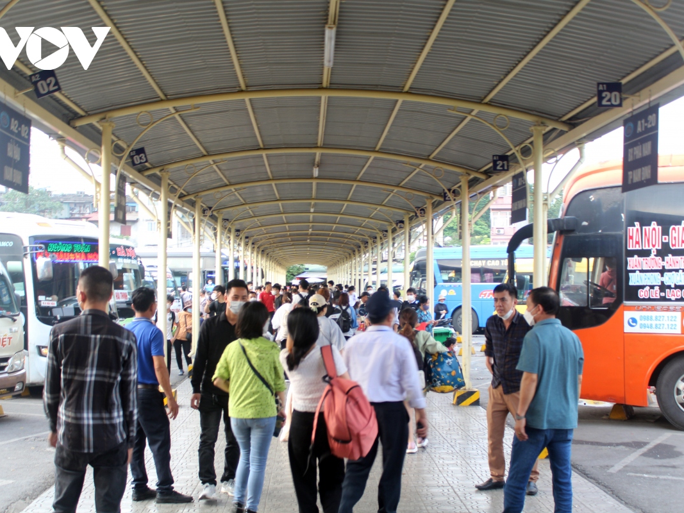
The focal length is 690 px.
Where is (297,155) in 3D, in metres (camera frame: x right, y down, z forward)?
(-0.77, -1.74, 11.91)

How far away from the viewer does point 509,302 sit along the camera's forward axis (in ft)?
18.8

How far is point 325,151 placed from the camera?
36.0 ft

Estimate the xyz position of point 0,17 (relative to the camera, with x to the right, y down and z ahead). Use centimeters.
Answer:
(-251, -176, 509)

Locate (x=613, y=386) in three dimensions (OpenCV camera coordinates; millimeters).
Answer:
(3477, 1673, 8884)

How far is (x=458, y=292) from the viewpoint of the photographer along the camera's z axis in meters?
27.8

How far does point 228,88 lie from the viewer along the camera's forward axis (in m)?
7.93

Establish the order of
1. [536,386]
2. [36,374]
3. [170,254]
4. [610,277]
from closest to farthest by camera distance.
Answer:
1. [536,386]
2. [610,277]
3. [36,374]
4. [170,254]

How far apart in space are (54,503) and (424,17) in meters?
4.82

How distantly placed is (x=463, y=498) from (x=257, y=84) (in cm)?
492

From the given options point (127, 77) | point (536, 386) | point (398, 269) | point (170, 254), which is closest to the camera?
point (536, 386)

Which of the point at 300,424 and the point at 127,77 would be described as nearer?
the point at 300,424

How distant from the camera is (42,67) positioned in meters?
6.42

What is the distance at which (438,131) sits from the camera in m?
9.73

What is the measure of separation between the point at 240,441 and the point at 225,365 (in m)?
0.54

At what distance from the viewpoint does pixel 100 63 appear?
22.0 feet

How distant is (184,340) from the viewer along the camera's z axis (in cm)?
1355

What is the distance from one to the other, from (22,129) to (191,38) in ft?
5.97

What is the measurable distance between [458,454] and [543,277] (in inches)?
93.9

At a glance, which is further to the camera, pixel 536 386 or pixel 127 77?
pixel 127 77

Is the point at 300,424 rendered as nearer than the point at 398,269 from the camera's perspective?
Yes

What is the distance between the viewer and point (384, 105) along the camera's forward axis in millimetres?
8828

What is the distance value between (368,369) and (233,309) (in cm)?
163
